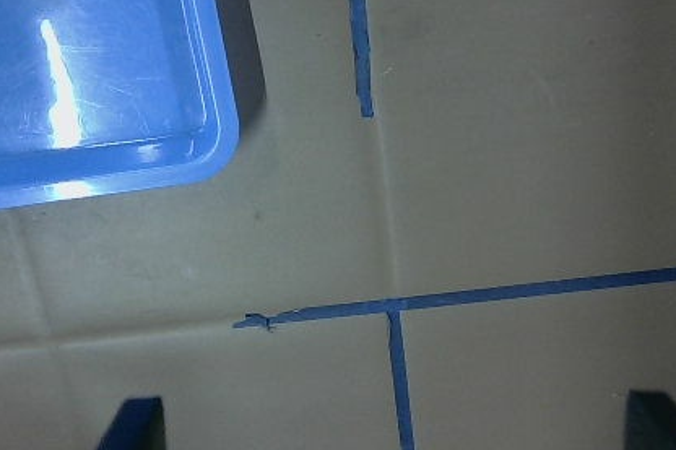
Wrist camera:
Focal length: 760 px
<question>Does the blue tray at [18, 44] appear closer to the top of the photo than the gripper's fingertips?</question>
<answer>yes</answer>
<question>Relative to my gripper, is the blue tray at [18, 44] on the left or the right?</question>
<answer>left</answer>
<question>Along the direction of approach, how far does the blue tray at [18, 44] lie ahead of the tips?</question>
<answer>approx. 319 mm</answer>
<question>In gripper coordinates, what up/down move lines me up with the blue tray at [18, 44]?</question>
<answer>up by 81 mm</answer>
